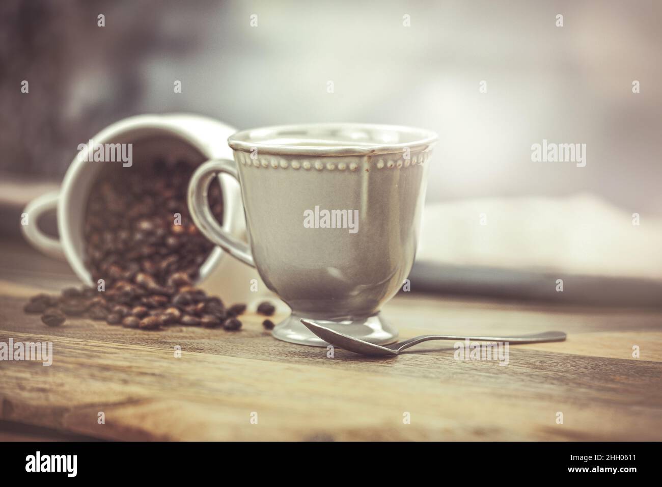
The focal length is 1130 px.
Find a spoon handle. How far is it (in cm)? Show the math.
Pixel: (489, 339)
Endpoints: (388, 347), (564, 336)
Size in the image = √((564 − 388)² + (347 − 336)²) = 176 px
True size ≈ 8.1 cm
Depth = focal length × true size ÷ size in the image = 1130 × 8.1 ÷ 176 = 52.0 cm
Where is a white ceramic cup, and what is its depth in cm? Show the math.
Pixel: (144, 147)
Endpoints: (23, 231), (233, 132)
Size in the image = √((233 − 23)² + (231 − 132)²) = 232 px
True size ≈ 12.2 cm
Depth = focal length × true size ÷ size in the image = 1130 × 12.2 ÷ 232 = 59.4 cm
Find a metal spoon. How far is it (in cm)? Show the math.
Pixel: (412, 341)
Endpoints: (309, 329), (563, 339)
Size in the image = √((563 − 309)² + (339 − 329)²) = 254 px
True size ≈ 11.1 cm
Depth = focal length × true size ÷ size in the image = 1130 × 11.1 ÷ 254 = 49.4 cm
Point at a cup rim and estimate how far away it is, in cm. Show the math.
Pixel: (331, 150)
Endpoints: (227, 140), (438, 138)
Size in the image = √((438 − 227)² + (140 − 138)²) = 211 px
True size ≈ 9.2 cm
Depth = focal length × true size ÷ size in the image = 1130 × 9.2 ÷ 211 = 49.3 cm
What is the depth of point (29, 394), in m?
0.45
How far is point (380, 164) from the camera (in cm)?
48.4
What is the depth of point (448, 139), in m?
0.66
